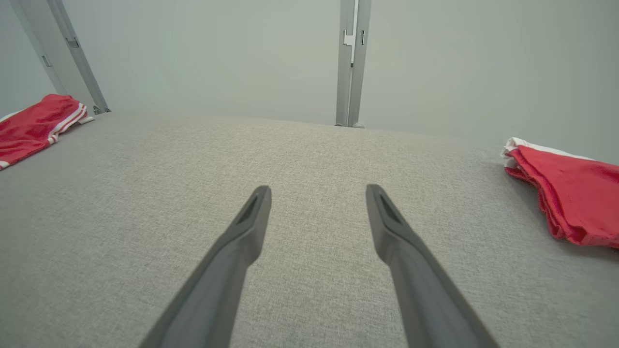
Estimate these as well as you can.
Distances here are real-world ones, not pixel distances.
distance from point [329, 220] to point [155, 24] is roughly 0.885 meters
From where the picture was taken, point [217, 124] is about 0.448 meters away.
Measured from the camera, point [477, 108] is 0.655 meters away.
